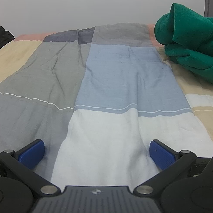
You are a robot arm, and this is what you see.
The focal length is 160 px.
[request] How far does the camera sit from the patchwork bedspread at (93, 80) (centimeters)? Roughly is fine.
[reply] 25 centimeters
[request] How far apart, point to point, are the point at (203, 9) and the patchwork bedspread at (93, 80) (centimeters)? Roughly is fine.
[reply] 180 centimeters
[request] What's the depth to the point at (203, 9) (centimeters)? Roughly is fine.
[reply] 127 centimeters
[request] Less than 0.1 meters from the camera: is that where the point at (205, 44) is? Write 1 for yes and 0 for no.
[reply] 0
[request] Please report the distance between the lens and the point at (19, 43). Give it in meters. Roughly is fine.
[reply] 0.41 meters
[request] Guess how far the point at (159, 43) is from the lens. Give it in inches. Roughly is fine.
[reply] 16 inches
